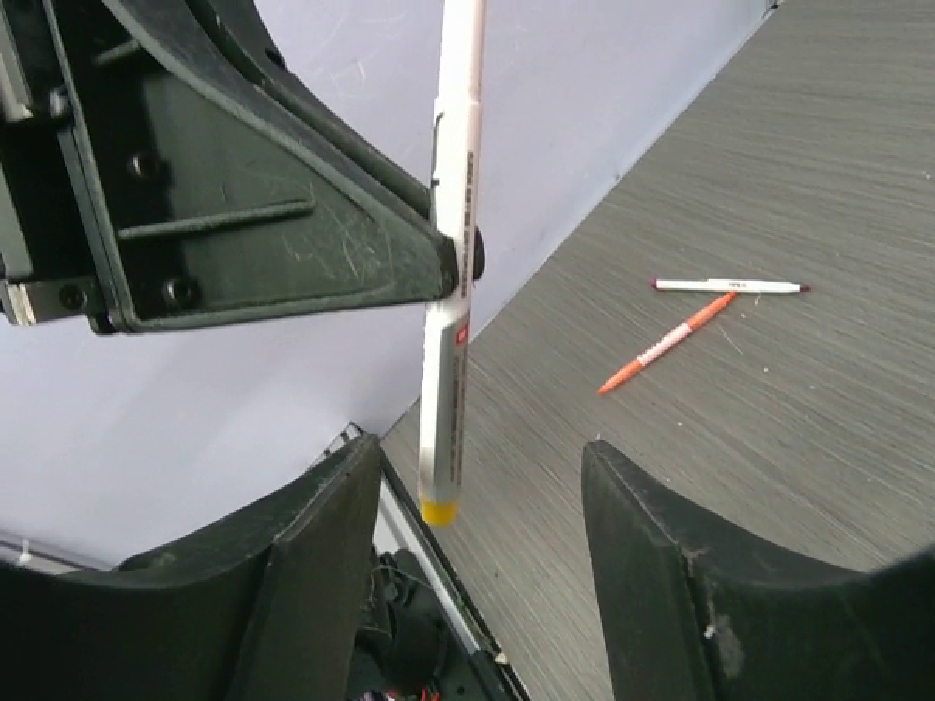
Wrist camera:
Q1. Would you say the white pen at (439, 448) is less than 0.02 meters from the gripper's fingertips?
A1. yes

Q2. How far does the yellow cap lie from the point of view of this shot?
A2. ~0.154 meters

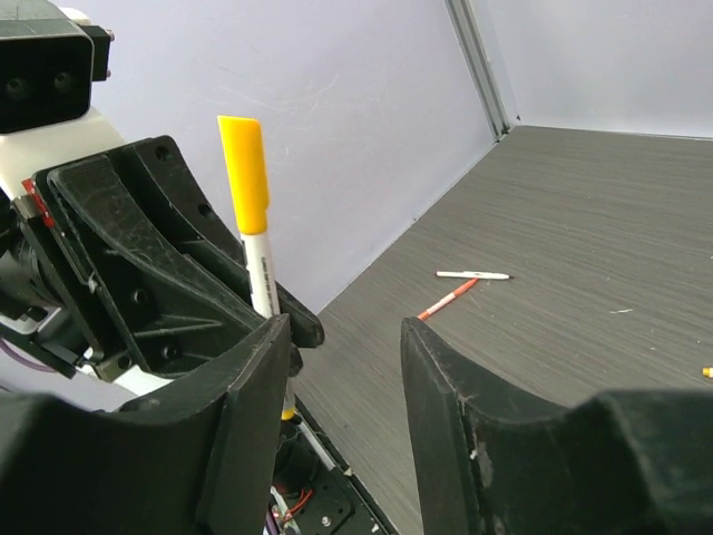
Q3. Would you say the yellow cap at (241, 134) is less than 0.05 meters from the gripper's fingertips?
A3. no

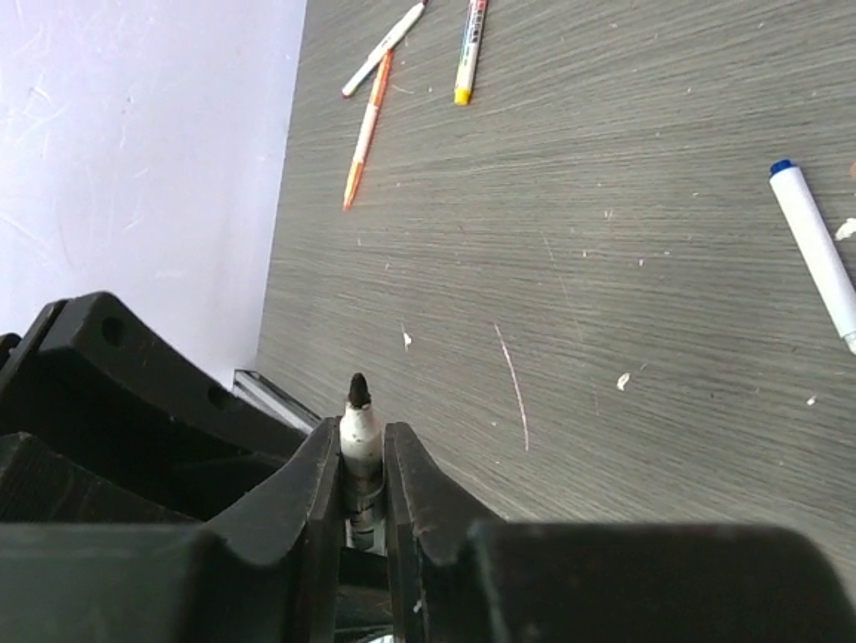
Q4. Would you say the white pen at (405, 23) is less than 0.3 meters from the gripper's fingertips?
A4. no

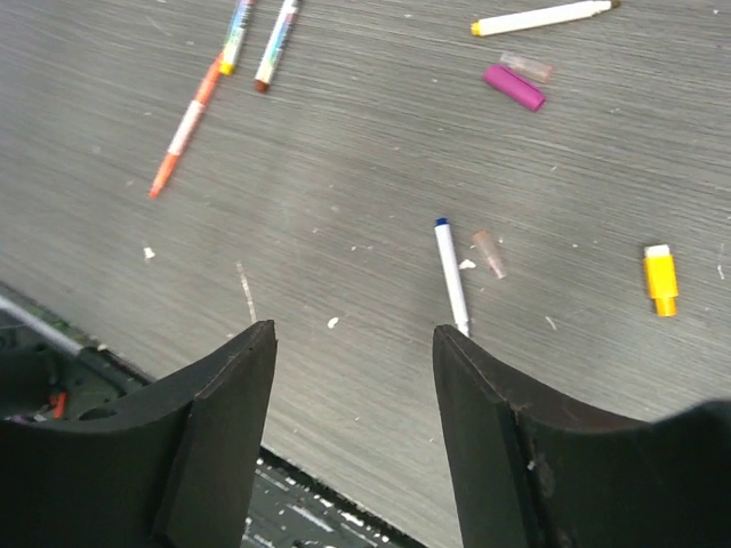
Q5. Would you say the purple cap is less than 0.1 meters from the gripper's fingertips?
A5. no

